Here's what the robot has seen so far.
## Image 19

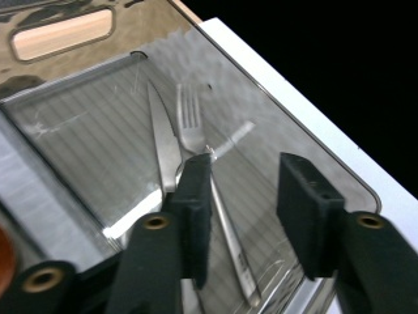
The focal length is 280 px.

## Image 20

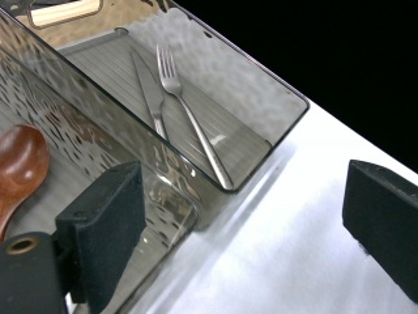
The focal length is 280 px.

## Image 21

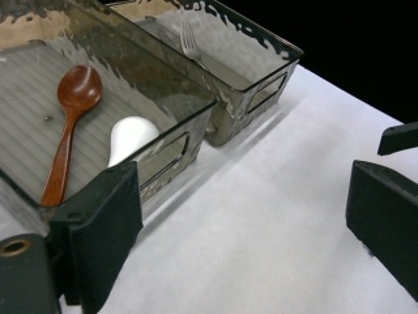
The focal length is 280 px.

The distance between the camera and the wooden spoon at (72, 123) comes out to 26.5 cm.
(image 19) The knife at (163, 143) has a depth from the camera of 25.6 cm.
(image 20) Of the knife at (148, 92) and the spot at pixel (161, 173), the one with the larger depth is the knife at (148, 92).
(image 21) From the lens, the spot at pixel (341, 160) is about 34.8 cm away.
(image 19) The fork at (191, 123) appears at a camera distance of 27.6 cm.
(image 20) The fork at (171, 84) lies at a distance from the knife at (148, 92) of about 3.2 cm.
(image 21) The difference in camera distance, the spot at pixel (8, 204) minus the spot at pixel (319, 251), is -5.9 cm.
